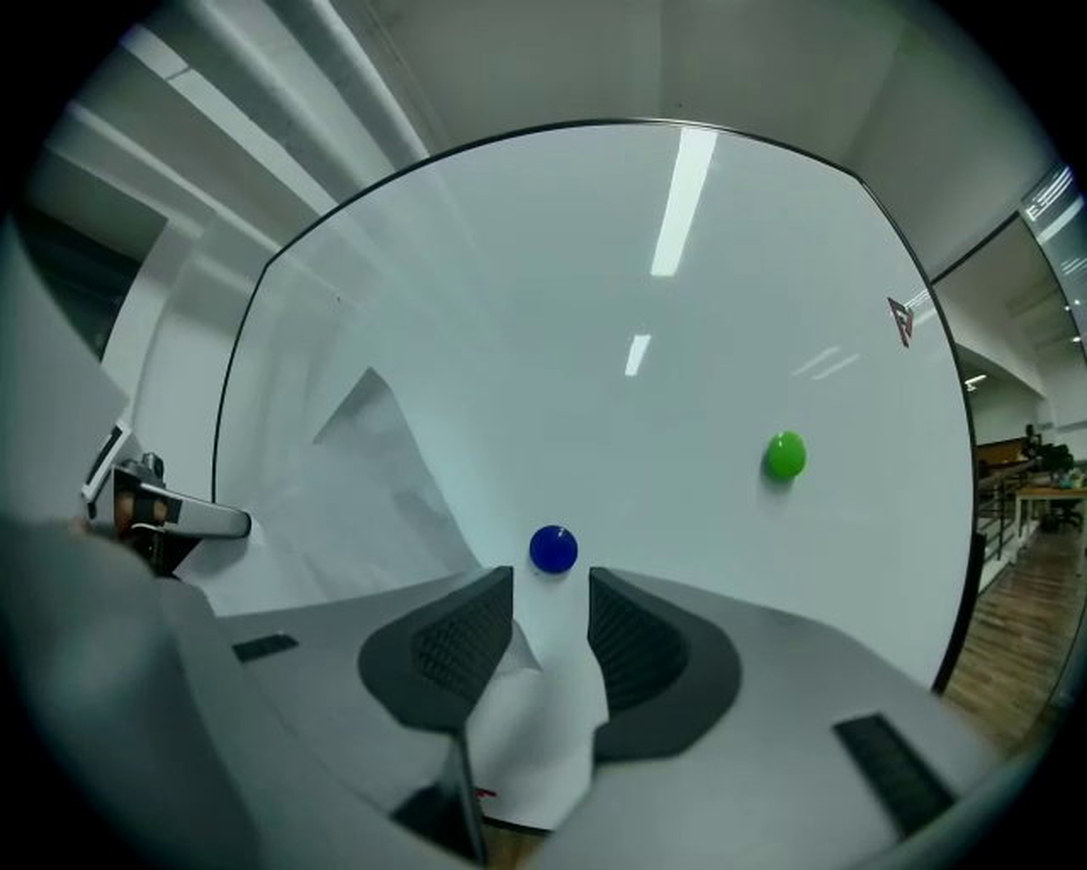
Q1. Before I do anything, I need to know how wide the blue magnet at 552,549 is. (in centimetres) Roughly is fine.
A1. 3 cm.

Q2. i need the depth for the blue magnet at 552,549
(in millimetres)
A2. 150 mm.

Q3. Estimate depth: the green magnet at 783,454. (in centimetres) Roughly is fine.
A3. 13 cm.

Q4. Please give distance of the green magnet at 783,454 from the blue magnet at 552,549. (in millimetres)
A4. 160 mm.

